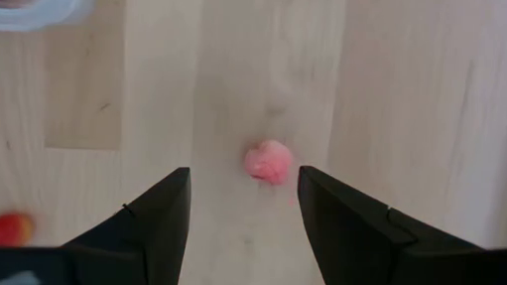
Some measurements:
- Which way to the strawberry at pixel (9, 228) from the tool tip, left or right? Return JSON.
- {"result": "left"}
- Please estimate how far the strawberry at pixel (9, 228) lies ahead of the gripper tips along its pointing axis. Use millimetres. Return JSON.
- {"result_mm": 71}
